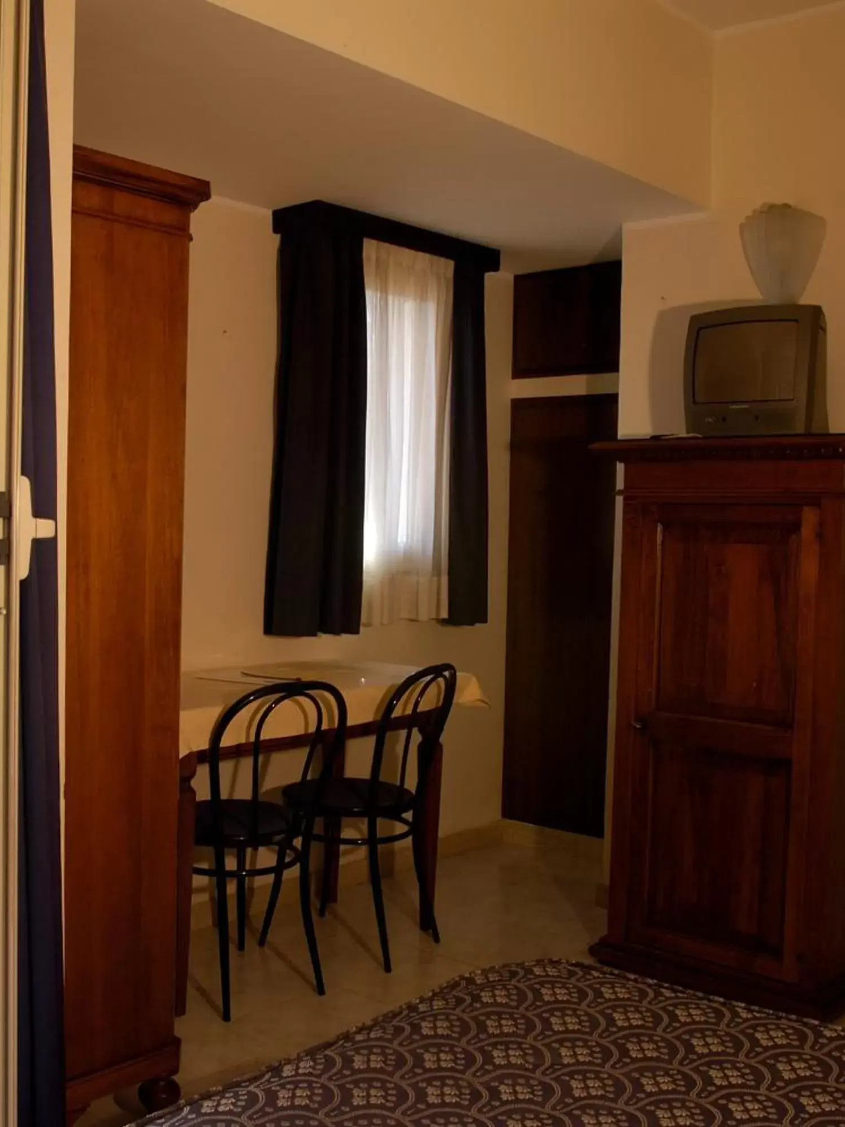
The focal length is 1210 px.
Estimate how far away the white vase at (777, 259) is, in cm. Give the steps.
Opposite edges: (782, 203), (782, 303)
Actual size ≈ 29.2 cm
Size in pixels = 303 - 203 = 100 px
Distance = focal length × actual size / size in pixels = 1210 × 29.2 / 100 = 353.3 cm
